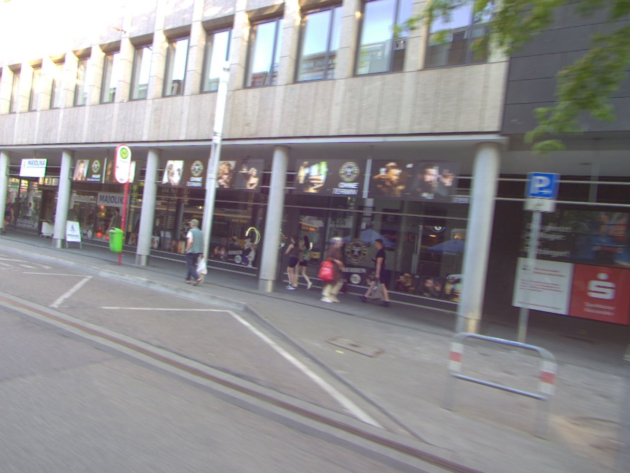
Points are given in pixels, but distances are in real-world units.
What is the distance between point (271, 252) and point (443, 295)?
16.9 ft

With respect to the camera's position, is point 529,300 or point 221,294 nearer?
point 221,294

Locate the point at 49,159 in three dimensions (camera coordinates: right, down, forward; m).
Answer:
(-12.79, -3.59, 18.24)

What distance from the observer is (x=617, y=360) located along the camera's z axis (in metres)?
7.73

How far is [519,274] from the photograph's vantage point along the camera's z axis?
410 inches

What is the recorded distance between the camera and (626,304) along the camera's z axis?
9.41 metres

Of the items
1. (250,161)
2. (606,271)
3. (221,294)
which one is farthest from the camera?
(250,161)

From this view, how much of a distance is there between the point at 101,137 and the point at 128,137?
4.68 ft

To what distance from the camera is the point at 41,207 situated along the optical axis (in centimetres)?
2139

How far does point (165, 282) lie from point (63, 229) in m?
8.47

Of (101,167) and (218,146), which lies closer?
(218,146)

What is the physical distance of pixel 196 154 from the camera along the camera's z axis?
1294 cm

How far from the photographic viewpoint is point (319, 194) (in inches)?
392

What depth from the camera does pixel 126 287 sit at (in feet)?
29.6

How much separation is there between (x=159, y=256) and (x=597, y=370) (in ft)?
50.7

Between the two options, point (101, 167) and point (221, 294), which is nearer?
point (221, 294)

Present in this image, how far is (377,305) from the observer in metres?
10.7

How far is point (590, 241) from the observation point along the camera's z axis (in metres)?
9.81

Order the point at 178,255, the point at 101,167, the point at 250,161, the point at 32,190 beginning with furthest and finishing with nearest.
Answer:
the point at 32,190 → the point at 178,255 → the point at 101,167 → the point at 250,161

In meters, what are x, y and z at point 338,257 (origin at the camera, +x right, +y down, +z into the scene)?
(0.59, 0.52, 10.13)

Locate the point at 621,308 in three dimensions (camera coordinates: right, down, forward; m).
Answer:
(7.20, 1.62, 9.44)

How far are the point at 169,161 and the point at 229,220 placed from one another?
411 inches

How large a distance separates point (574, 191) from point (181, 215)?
56.5ft
